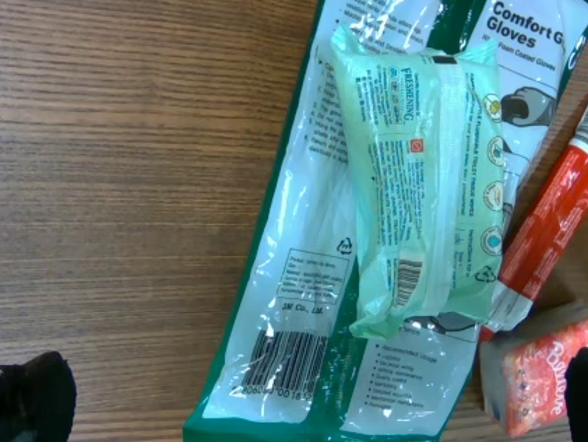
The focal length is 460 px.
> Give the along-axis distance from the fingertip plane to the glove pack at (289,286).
Approx. 4 in
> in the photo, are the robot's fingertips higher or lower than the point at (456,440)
Higher
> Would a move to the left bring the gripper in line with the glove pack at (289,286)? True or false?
True
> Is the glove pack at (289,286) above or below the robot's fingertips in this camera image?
Above
